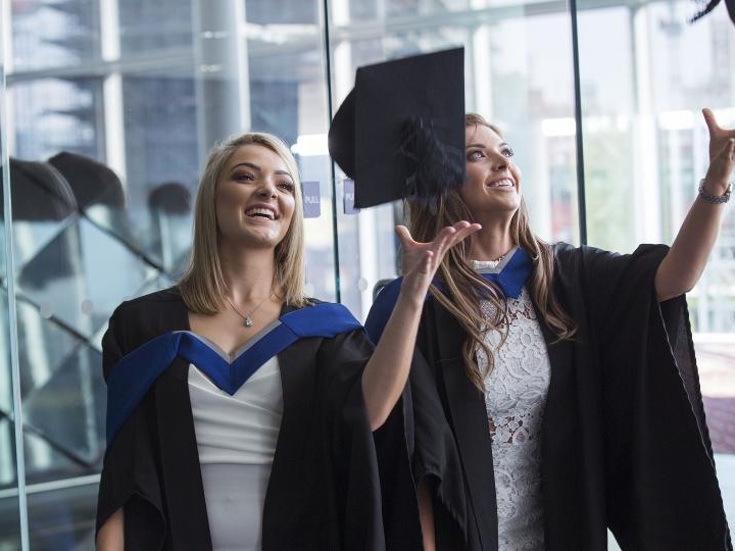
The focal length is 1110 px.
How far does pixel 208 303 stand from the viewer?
2.27 metres

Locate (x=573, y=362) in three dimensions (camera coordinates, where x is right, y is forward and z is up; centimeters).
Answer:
(44, 239, -19)

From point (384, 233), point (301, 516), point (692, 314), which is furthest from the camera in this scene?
point (692, 314)

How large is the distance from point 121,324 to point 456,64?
87cm

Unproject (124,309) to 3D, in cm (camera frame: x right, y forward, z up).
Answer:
(-51, 228, -7)

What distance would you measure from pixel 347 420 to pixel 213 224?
0.53 metres

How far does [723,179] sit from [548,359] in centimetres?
51

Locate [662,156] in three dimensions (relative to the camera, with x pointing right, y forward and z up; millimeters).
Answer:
(1341, 5106, 542)

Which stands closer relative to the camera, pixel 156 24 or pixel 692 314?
pixel 156 24

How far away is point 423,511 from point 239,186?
77cm

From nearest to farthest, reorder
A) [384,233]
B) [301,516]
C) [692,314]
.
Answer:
[301,516]
[384,233]
[692,314]

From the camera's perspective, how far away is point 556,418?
235cm

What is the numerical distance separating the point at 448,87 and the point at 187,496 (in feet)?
3.19

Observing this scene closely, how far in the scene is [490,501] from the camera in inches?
90.7

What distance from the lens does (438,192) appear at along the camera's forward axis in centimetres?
238

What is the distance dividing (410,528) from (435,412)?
25 cm

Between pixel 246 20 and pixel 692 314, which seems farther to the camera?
pixel 692 314

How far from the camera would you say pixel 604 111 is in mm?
4866

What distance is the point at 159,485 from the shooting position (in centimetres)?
214

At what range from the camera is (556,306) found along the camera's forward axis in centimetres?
244

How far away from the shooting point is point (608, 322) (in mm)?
2445

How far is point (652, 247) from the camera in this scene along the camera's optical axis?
2465mm

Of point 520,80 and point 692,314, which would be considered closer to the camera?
point 520,80
